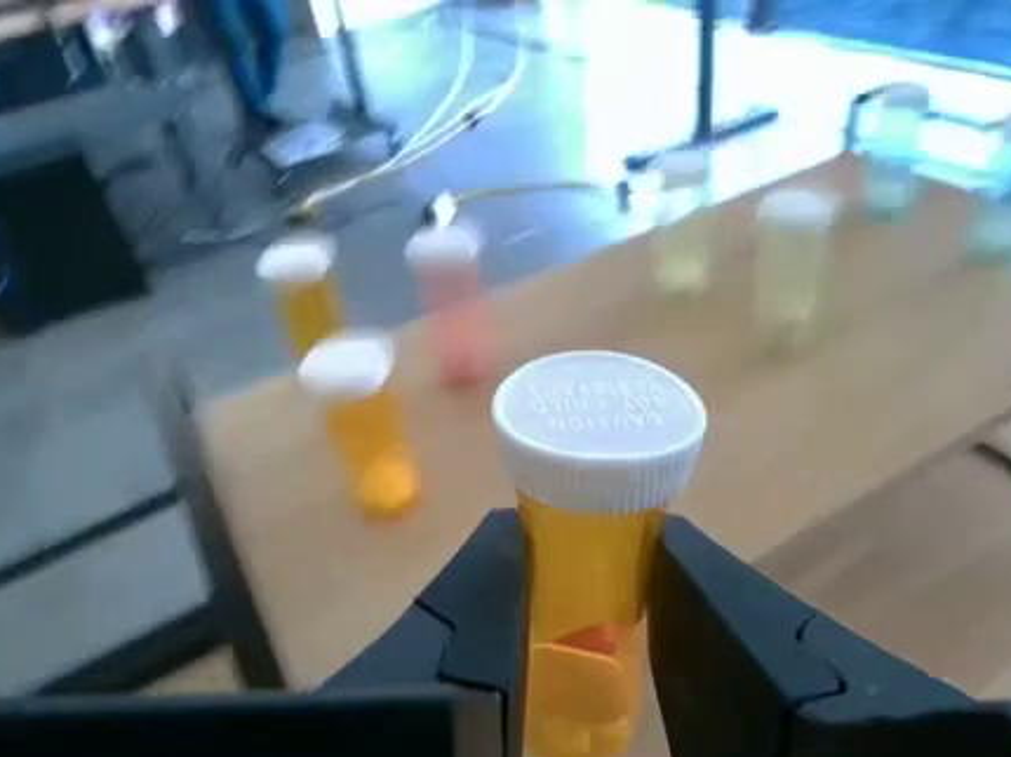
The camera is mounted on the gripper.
1. If the items were listed from top to bottom as they appear in the image, would the white cap located at (600,419) come after the red-pink bottle located at (445,245)?
yes
2. After a horizontal flip of the picture, would the red-pink bottle located at (445,245) sit further to the left or right than the white cap located at (600,419)?
right
3. Is the red-pink bottle located at (445,245)'s pixel column index in the image lower than the white cap located at (600,419)'s?
yes
4. To stretch a string straight from the camera to one object, which needs the shorter string, the white cap located at (600,419) or the red-pink bottle located at (445,245)?
the white cap
5. If the camera fired its flash, would the red-pink bottle located at (445,245) catch less of that light than the white cap located at (600,419)?
yes
